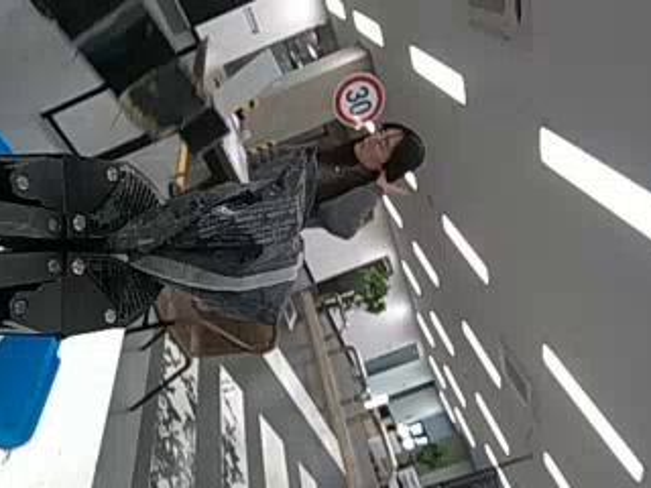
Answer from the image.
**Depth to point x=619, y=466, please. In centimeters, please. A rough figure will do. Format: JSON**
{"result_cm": 366}

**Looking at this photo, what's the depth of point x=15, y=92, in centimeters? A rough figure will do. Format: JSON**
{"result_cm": 207}

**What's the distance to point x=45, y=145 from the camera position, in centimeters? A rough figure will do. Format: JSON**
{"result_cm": 215}

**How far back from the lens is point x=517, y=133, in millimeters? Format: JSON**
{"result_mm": 3394}

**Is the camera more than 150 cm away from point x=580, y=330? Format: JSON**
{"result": true}

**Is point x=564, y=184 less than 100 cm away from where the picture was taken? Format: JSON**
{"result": false}

